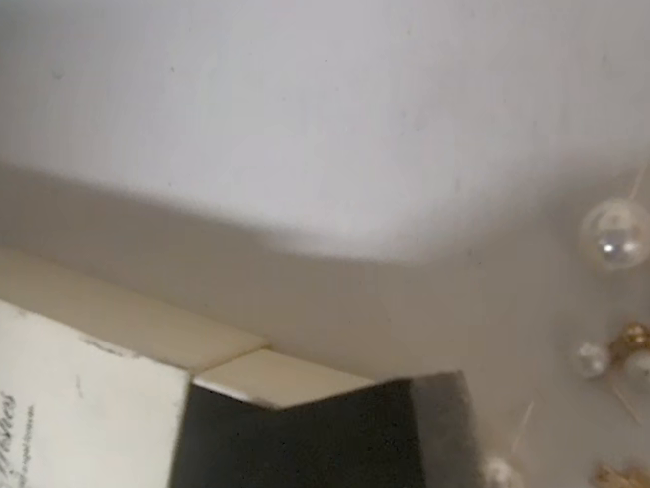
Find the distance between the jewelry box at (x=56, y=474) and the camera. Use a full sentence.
From the lens, the jewelry box at (x=56, y=474) is about 12.9 cm away.

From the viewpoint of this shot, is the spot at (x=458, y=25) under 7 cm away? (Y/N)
N.

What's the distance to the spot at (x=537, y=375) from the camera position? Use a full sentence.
The z-distance from the camera to the spot at (x=537, y=375) is 13.4 cm.

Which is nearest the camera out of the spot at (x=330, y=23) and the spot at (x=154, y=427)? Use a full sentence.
Out of the spot at (x=330, y=23) and the spot at (x=154, y=427), closest to the camera is the spot at (x=154, y=427).

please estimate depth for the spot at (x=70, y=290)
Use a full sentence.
The photo places the spot at (x=70, y=290) at a depth of 15.2 cm.

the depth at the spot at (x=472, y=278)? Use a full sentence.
The camera sees the spot at (x=472, y=278) at a depth of 13.7 cm.

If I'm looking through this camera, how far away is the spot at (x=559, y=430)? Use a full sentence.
From the lens, the spot at (x=559, y=430) is about 13.2 cm away.

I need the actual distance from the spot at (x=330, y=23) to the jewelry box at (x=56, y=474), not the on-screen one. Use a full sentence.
From the spot at (x=330, y=23) to the jewelry box at (x=56, y=474) it is 10.3 cm.

